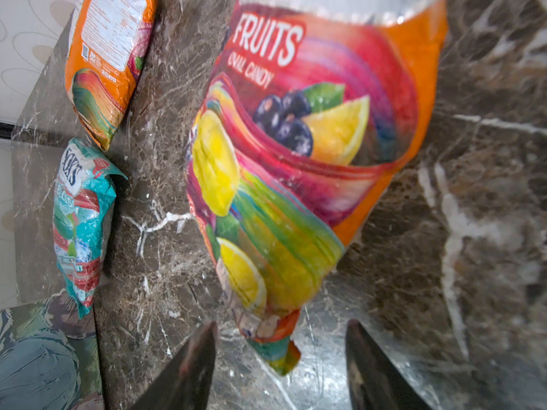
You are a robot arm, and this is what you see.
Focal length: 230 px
Operator: Which way to the fruit packet @ (312, 118) from the tool tip, left or right?
Robot: Right!
Operator: Which way to the orange packet @ (112, 24) from the tool tip, left or right?
Robot: Left!
Operator: Project the fingertip-to-orange packet @ (112, 24) vector onto the approach axis: how long is it?
Robot: Something like 17.8 cm.
